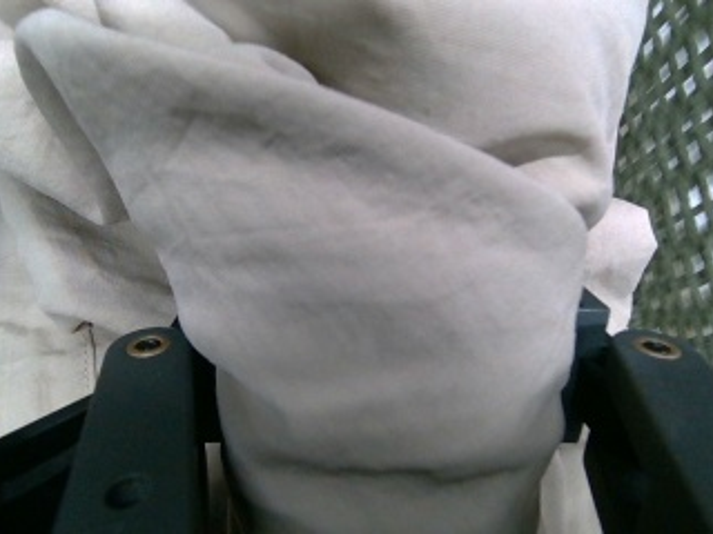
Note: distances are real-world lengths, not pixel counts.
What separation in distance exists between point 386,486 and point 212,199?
0.158ft

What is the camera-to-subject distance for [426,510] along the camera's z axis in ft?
0.229

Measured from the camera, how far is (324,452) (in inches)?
2.67

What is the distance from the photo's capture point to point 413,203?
6.4 cm

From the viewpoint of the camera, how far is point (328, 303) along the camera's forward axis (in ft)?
0.216

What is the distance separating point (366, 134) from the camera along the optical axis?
0.062 m

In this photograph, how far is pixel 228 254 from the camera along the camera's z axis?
0.068 meters

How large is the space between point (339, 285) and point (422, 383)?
0.018 m

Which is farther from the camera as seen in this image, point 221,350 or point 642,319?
point 642,319

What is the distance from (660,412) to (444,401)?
0.027 meters

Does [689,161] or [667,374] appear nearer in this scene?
[667,374]

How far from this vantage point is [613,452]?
0.076 metres

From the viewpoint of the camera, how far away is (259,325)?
0.226 ft

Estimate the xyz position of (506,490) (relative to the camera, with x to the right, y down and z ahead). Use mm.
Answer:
(22, 34, 73)

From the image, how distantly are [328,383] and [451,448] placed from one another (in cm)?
1.9

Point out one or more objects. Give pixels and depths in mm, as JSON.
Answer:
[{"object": "beige cloth", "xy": [353, 256], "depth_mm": 64}]

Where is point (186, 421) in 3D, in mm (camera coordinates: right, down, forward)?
(-22, 20, 61)

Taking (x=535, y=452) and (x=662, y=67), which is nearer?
(x=535, y=452)
